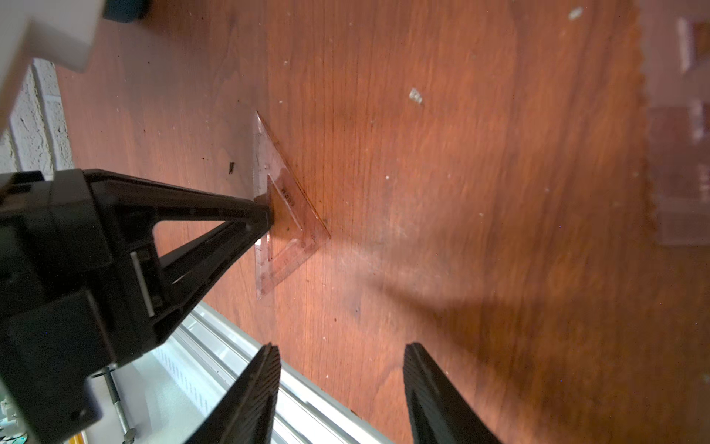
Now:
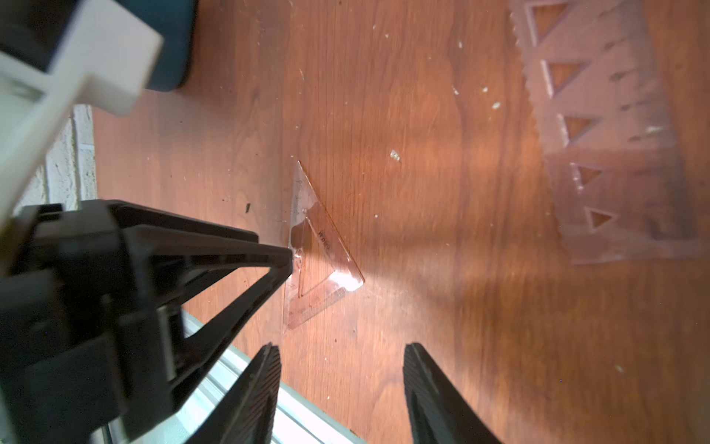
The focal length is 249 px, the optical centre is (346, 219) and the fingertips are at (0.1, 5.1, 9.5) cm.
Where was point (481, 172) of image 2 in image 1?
[539, 118]
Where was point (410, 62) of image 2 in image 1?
out of view
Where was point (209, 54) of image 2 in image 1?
out of view
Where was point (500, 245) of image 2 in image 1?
[555, 216]
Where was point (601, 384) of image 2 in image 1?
[676, 394]
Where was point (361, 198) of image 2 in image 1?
[368, 154]
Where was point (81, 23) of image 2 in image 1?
out of view
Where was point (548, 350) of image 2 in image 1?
[606, 348]
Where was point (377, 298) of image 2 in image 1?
[383, 275]
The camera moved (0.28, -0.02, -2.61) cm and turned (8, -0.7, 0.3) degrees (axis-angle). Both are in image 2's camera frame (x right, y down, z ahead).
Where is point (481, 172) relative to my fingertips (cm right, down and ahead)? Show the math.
In image 1: (539, 118)
Lens distortion: small
With the camera's turn undone = (539, 118) rotated by (-8, 0.7, -0.3) degrees = (535, 155)
Parallax in x = 535 - 481 = 54 px
Pixels from centre = 535 - 346 = 189 px
Depth = (focal length * move right - pixels from centre * move ahead) / parallax = (249 * 0.28 - 189 * (-2.61)) / 54 = (69.72 - (-493.29)) / 54 = 563.01 / 54 = 10.4 cm
Right of the camera ≈ 5.7 cm
Down from the camera ≈ -1.8 cm
Offset = (right, down, depth) - fingertips = (5.7, -1.8, 10.4) - (0.1, 5.1, 9.5) = (5.6, -6.9, 0.9) cm
Between the fingers? no
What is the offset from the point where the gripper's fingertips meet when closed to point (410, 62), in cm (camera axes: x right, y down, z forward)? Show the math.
In image 1: out of view, so can't triangulate
Depth by eye ≈ 11.8 cm
Right of the camera ≈ 3.0 cm
Down from the camera ≈ -6.9 cm
Offset = (right, down, depth) - fingertips = (3.0, -6.9, 11.8) - (0.1, 5.1, 9.5) = (2.9, -12.0, 2.3) cm
Between the fingers? no
